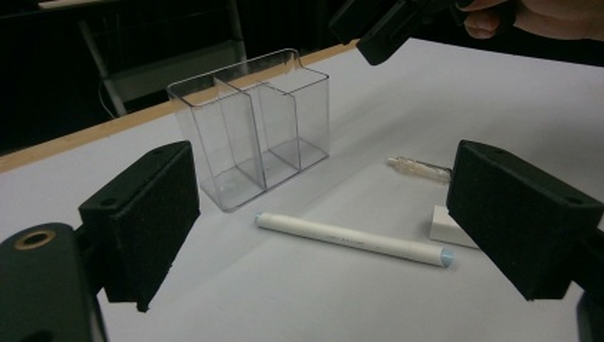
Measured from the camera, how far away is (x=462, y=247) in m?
0.22

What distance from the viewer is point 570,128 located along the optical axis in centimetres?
33.7

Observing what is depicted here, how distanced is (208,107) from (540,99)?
0.42 m

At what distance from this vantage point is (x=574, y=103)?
382 millimetres

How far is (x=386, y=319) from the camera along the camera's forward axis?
0.610 ft

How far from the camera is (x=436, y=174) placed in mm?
284

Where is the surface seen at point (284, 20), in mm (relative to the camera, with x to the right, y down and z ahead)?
(-138, -1161, 2375)

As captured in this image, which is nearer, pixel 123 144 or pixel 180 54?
pixel 123 144

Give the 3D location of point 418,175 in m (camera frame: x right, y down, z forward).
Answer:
(0.110, 0.004, 0.293)

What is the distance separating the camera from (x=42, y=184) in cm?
32.7

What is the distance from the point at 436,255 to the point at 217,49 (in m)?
1.83

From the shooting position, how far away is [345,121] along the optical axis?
1.275ft

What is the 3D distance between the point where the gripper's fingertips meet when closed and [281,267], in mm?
132

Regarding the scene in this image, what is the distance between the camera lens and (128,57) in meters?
1.65

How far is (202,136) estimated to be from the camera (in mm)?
229

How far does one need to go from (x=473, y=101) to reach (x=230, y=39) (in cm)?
183.7

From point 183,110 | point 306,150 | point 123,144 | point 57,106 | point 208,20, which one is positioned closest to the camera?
point 183,110

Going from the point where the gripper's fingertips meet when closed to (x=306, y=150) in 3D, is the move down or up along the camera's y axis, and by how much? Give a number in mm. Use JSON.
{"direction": "up", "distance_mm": 22}

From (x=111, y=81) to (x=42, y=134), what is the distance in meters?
0.44

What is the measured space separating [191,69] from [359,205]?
171.9 centimetres

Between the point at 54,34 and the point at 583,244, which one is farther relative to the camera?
the point at 54,34

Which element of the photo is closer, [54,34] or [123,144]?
[123,144]

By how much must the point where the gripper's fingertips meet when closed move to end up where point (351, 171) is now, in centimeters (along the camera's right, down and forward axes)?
(3.9, -0.2, 19.4)

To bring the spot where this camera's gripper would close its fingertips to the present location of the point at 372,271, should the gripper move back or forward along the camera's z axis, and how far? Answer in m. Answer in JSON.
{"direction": "forward", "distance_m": 0.102}

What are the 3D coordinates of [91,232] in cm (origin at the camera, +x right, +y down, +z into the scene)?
(-4.4, 1.3, 6.4)

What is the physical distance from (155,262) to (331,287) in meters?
0.15

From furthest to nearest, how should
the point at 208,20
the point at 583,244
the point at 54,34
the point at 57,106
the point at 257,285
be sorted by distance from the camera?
the point at 208,20 > the point at 57,106 > the point at 54,34 > the point at 257,285 > the point at 583,244
